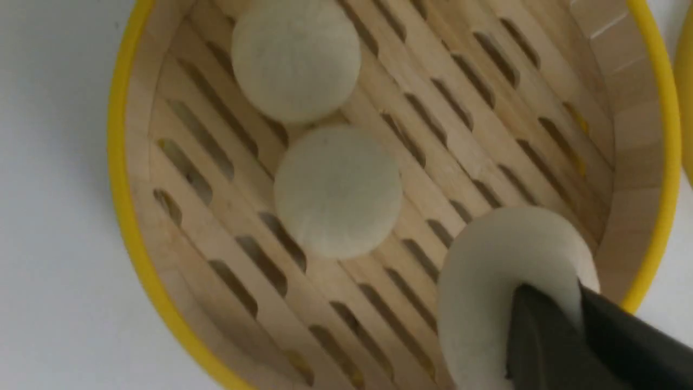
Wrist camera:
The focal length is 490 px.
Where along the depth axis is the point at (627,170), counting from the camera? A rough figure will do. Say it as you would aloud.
twenty-one centimetres
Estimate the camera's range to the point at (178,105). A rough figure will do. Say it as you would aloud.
twenty-two centimetres
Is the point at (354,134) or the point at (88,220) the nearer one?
the point at (354,134)
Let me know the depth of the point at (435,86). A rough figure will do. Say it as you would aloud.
twenty-three centimetres
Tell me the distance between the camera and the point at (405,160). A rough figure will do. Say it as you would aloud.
twenty-two centimetres
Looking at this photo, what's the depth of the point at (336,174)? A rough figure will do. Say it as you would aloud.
twenty centimetres
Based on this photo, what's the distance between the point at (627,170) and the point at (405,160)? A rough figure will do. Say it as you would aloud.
nine centimetres
